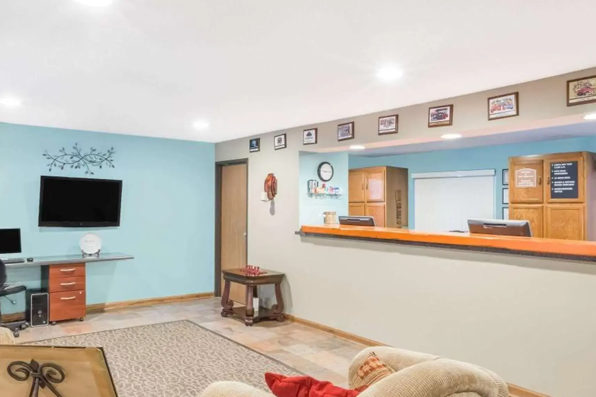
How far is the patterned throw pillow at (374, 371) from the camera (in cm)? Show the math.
Endpoints: (381, 361), (356, 389)
Actual size: about 16.2 cm
Size in the image = sqrt((381 - 356)^2 + (389 - 361)^2) = 38 px
Focal length: about 470 px
Depth = focal length * actual size / size in the image = 470 * 16.2 / 38 = 200.4 cm
